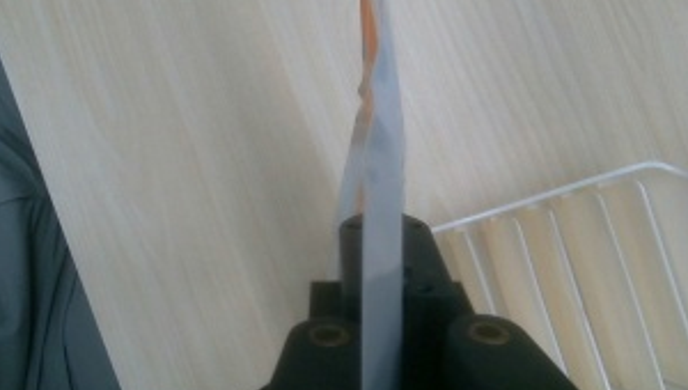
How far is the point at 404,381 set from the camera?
0.263 feet

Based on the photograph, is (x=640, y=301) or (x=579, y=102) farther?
(x=579, y=102)

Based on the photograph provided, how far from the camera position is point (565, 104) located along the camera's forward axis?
35.8cm

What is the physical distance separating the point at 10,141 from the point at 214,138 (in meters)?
0.204

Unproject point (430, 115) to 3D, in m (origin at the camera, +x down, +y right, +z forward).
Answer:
(-0.056, 0.061, 0.358)

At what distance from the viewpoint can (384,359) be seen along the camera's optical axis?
7.9 cm

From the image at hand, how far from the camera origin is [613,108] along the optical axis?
1.175ft

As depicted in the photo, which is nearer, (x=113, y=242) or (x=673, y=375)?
(x=673, y=375)

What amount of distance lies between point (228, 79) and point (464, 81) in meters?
0.169

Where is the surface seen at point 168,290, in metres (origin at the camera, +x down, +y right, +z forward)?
(0.068, -0.124, 0.348)

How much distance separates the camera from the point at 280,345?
0.345 metres

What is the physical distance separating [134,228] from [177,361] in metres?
0.099

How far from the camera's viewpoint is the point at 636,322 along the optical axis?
29.3 centimetres

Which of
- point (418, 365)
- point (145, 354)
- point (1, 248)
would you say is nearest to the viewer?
point (418, 365)

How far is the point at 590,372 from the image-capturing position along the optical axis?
29.4 centimetres

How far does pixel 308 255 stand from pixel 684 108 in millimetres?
286

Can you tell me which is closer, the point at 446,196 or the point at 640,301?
the point at 640,301

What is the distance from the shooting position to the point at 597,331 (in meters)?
0.317

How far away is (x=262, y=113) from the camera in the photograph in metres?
0.359

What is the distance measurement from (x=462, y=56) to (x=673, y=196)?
16.3 cm

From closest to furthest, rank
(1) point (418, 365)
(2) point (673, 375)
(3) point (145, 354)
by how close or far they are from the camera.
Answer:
(1) point (418, 365), (2) point (673, 375), (3) point (145, 354)

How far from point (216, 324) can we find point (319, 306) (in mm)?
281

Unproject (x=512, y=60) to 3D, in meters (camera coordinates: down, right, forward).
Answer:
(-0.095, 0.120, 0.361)
